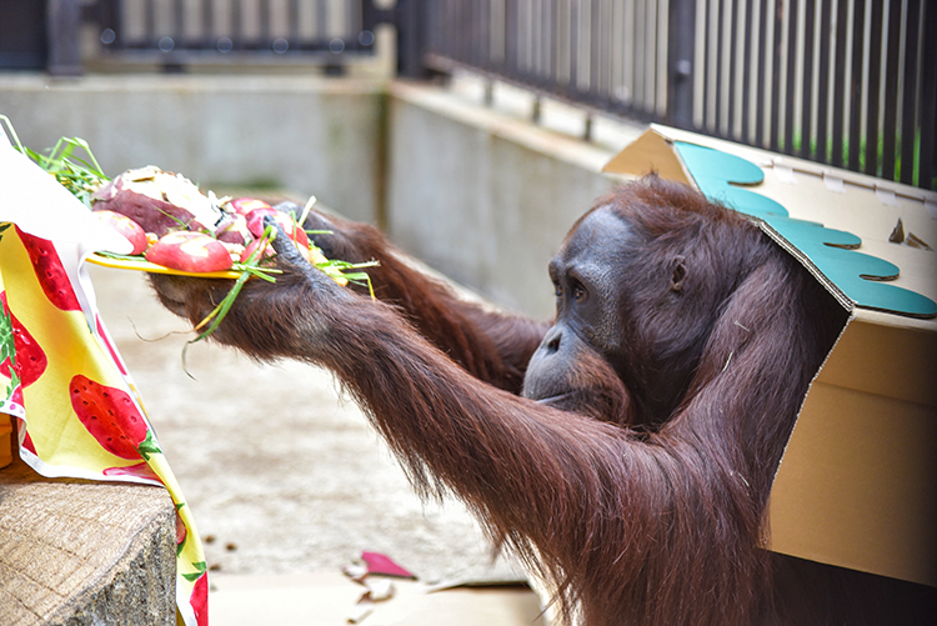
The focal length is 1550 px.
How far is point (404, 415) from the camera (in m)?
1.506
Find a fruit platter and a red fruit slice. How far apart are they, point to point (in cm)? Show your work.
Fruit platter: at (188, 225), depth: about 160.2 cm
Red fruit slice: at (190, 253), depth: about 149.9 cm
Gap across the image: about 3.9 cm
Depth gap = 160.2 - 149.9 = 10.3 cm
Straight-line distance = sqrt(gap across the image^2 + depth gap^2) = sqrt(3.9^2 + 10.3^2) = 11.0 cm
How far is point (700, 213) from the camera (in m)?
1.729
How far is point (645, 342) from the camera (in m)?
1.699
